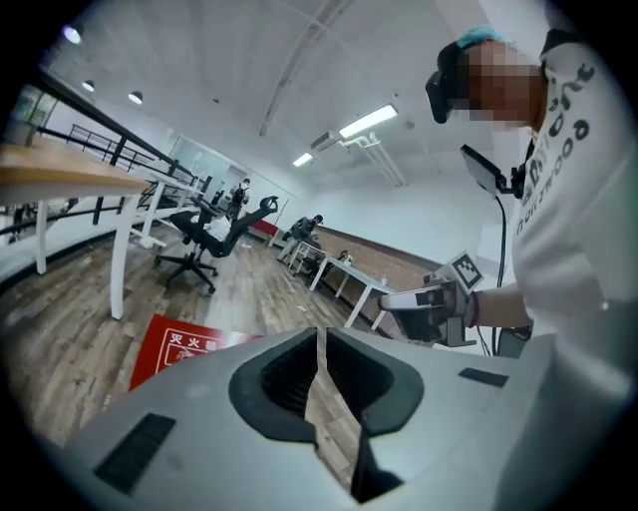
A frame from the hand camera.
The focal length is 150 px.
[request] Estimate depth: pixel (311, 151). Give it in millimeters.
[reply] 3534 mm.
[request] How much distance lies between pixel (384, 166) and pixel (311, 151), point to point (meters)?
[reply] 2.061 m.
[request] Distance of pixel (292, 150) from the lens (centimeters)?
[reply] 444.8 cm.
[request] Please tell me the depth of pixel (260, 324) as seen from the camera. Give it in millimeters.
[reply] 1207 mm.
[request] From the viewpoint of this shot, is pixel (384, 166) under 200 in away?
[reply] Yes.
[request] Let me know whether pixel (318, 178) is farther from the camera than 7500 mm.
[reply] No.
